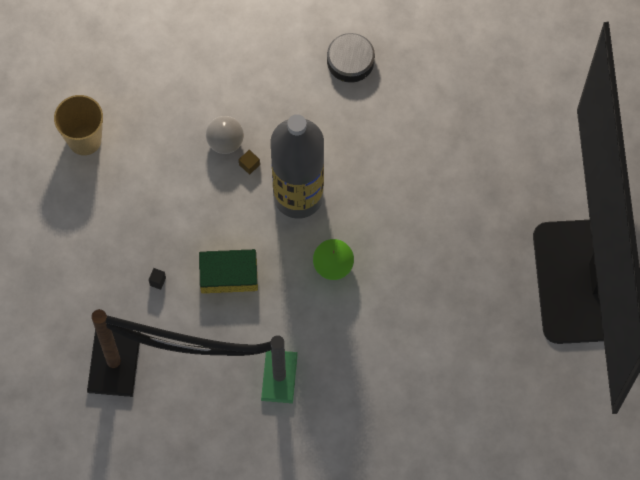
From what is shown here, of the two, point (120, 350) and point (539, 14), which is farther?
point (539, 14)

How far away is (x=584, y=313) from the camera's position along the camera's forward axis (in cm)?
331.3

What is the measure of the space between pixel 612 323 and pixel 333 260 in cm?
49.5

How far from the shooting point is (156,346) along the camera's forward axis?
10.348ft

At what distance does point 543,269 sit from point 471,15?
503 mm

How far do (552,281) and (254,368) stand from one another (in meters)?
0.531

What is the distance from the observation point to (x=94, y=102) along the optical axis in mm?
3353

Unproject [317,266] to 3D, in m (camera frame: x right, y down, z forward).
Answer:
(-0.004, 0.045, 3.303)

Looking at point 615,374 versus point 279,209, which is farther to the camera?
point 279,209

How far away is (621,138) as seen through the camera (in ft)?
9.660

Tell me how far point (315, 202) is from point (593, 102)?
0.515 metres

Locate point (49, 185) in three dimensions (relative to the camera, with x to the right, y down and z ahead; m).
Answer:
(-0.473, -0.095, 3.403)

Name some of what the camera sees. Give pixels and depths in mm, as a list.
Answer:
- sponge (228, 271): 3307 mm
- ball (224, 134): 3368 mm

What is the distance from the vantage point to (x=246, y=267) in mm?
3309

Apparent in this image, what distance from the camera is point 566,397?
3.271 m

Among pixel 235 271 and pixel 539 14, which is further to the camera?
pixel 539 14

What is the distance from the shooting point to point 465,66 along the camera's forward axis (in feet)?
11.434

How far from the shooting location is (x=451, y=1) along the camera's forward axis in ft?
11.583
